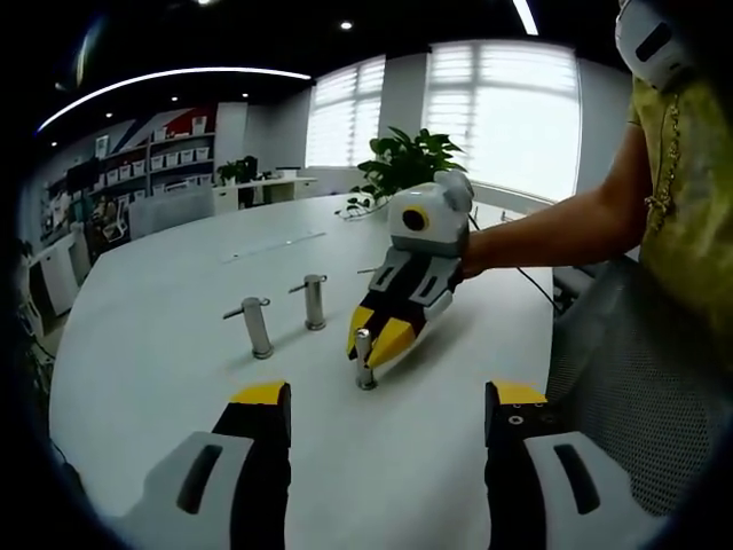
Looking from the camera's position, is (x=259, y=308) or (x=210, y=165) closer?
(x=259, y=308)

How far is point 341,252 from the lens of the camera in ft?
1.698

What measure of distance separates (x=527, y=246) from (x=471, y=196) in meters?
0.101

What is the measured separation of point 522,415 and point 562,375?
0.254 meters

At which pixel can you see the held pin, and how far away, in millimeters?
(363, 359), 191 millimeters

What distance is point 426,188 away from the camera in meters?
0.218

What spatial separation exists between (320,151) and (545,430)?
4.423m

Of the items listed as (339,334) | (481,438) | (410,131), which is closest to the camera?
(481,438)

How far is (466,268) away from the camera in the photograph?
27.6cm

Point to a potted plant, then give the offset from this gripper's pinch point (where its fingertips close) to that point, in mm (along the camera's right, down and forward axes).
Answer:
(407, 160), offset (80, -483, 676)

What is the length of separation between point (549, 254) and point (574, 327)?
0.129 meters

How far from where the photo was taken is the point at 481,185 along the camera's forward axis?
86.54 inches

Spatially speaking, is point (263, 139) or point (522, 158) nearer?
point (522, 158)

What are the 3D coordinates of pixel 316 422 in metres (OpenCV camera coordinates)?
(-0.055, 0.117, 0.169)

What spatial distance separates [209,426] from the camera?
137 millimetres

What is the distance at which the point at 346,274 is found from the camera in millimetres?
424

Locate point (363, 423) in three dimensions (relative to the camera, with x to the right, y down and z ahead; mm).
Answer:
(-17, 118, 174)

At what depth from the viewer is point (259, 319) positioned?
0.211 m

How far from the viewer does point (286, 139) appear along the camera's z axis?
409.5cm
